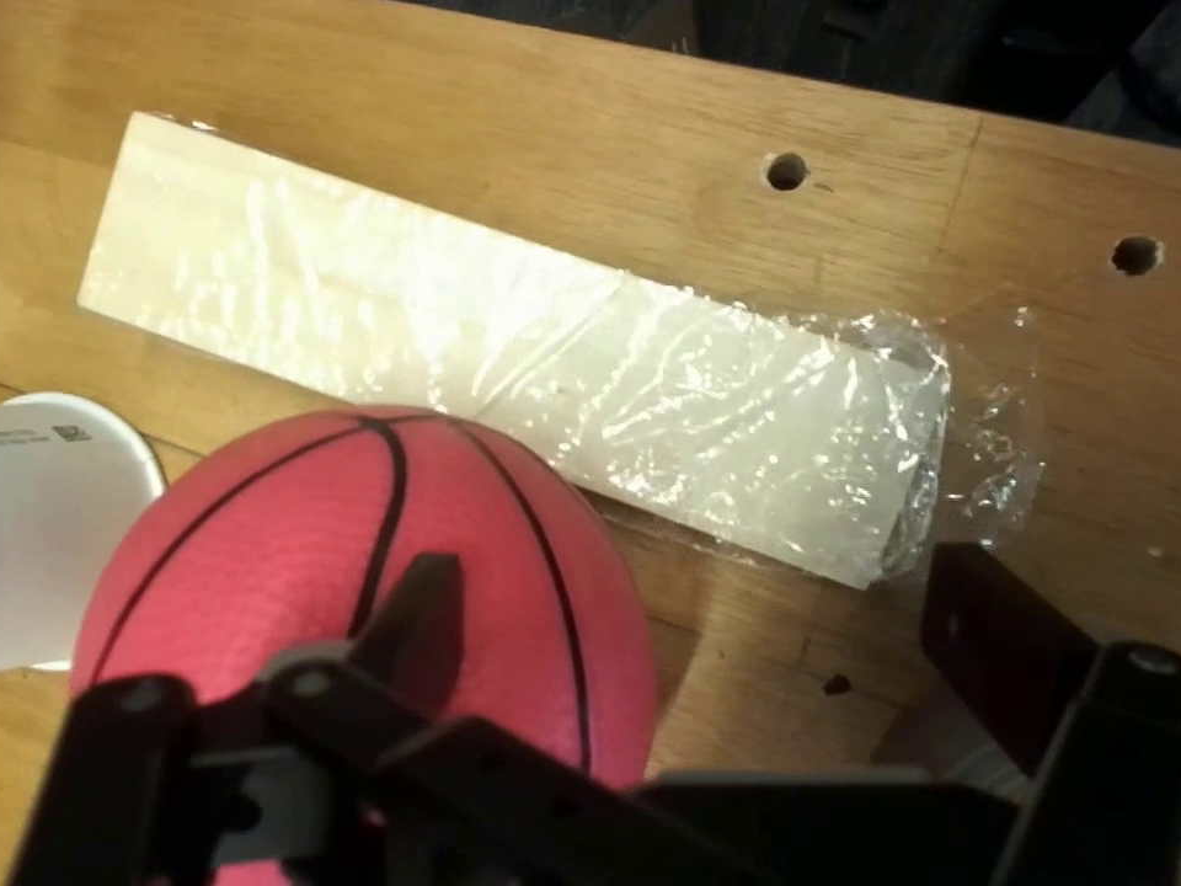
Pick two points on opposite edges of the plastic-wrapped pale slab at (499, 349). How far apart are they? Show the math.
Actual size ≈ 21.6 cm
Opposite edges: (99, 227), (936, 484)
Size in the image = √((936 − 99)² + (484 − 227)²) = 876 px
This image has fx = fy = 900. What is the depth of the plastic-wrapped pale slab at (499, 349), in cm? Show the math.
Depth = focal length × actual size ÷ size in the image = 900 × 21.6 ÷ 876 = 22.2 cm
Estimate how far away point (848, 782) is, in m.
0.097
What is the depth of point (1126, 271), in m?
0.206
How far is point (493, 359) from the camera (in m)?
0.220
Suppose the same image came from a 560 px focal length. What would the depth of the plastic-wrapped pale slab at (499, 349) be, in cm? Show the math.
Depth = focal length × actual size ÷ size in the image = 560 × 21.6 ÷ 876 = 13.8 cm
